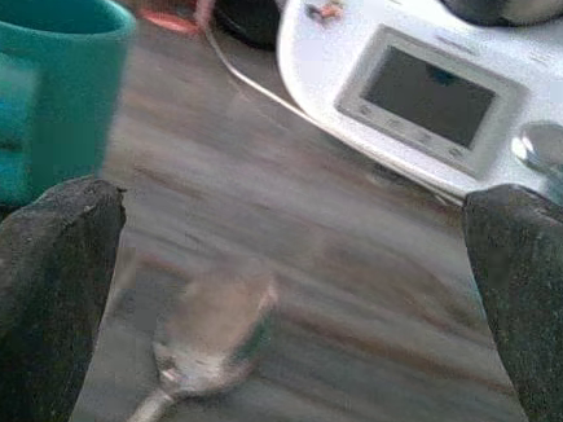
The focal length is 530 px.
The point at (x=240, y=115) further away than the spoon located at (x=196, y=347)? True or false? true
Taking depth into account, what's the distance between the spoon located at (x=196, y=347) and the point at (x=315, y=55) in centimetres? 27.8
Figure out whether the point at (x=67, y=398) or the point at (x=394, y=250) is nearer the camera. point at (x=67, y=398)
